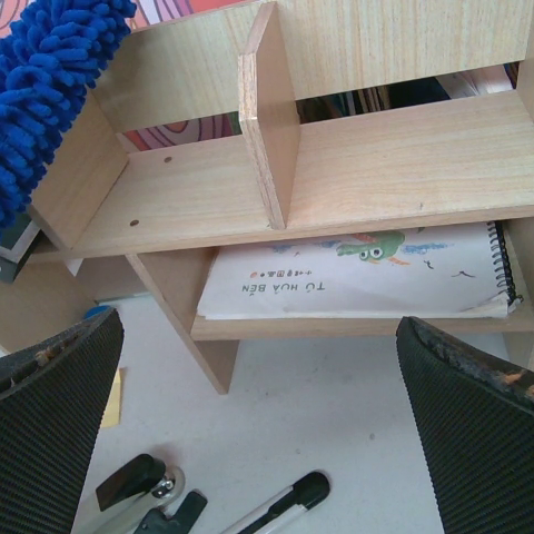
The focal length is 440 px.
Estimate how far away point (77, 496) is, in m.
0.116
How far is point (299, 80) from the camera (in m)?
0.372
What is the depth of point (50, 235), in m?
0.359
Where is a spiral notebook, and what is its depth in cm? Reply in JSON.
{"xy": [438, 272], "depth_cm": 38.8}
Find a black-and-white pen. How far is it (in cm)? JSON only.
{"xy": [307, 492], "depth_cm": 41.5}
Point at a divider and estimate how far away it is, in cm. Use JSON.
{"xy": [268, 106], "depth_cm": 28.6}
